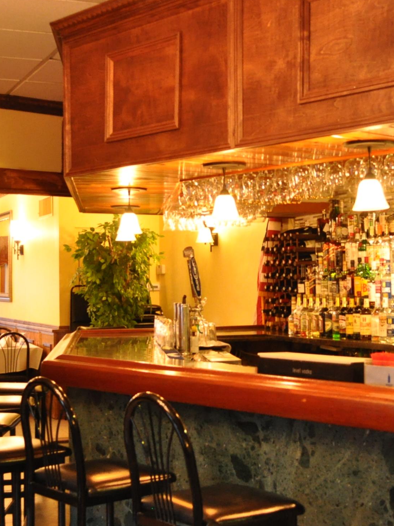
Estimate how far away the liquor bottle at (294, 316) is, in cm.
683.0
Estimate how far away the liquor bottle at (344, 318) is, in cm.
639.9
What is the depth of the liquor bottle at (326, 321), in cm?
660.1
